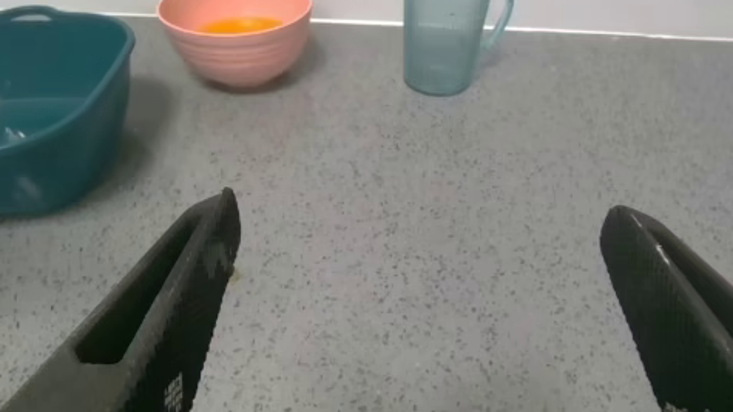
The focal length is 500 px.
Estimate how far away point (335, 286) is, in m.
0.335
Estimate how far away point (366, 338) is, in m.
0.307
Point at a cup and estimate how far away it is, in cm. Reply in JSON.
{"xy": [437, 8], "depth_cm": 44.7}
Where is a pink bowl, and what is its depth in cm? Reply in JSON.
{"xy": [238, 60], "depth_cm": 45.5}
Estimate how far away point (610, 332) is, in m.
0.314
